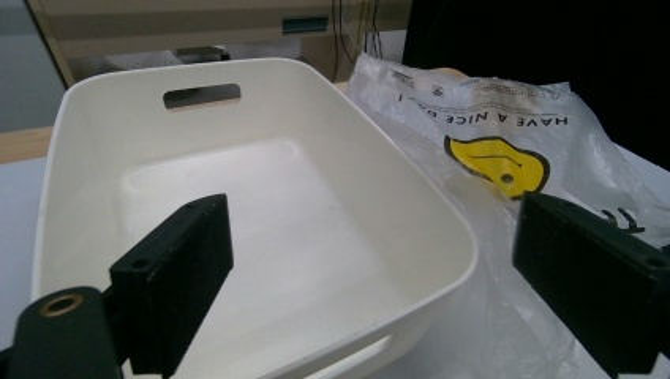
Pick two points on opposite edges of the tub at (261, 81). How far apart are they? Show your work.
Real size ≈ 21.5 cm
Edge pixels: (40, 218), (462, 218)
Size in pixels = 462 − 40 = 422 px
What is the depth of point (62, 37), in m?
1.114
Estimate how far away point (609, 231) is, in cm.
7.5
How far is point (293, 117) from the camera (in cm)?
36.5
